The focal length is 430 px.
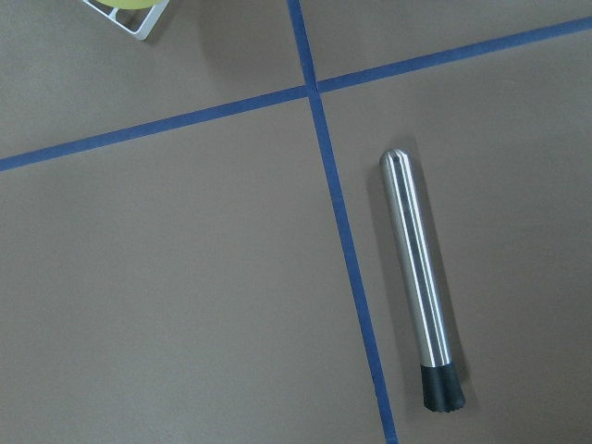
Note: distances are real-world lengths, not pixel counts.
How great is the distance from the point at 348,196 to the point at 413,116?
8.4cm

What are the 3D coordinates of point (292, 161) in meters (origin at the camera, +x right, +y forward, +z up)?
(-0.003, 0.354, 0.052)

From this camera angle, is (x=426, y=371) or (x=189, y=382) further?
(x=189, y=382)

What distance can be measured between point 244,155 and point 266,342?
157mm

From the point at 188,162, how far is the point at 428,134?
0.651 ft

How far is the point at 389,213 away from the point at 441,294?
80 mm

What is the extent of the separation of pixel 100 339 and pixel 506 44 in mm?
414

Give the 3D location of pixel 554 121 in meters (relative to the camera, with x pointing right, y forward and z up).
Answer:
(0.207, 0.344, 0.083)

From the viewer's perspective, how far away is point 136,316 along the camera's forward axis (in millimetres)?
365

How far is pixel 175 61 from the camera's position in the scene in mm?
355

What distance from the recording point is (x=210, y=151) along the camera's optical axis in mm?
357

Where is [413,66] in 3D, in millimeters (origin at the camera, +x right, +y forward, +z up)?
(94, 347, 128)

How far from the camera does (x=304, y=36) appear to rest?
13.77 inches

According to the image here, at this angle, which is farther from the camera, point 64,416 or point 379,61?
point 64,416

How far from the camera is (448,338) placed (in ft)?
1.12

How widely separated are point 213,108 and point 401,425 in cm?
30.7

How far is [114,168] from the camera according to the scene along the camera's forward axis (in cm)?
36.1

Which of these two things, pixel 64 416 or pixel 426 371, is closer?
pixel 426 371

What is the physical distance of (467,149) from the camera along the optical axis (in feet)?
1.14

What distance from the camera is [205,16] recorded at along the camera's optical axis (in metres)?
0.35

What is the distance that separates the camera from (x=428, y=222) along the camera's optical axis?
0.35 m
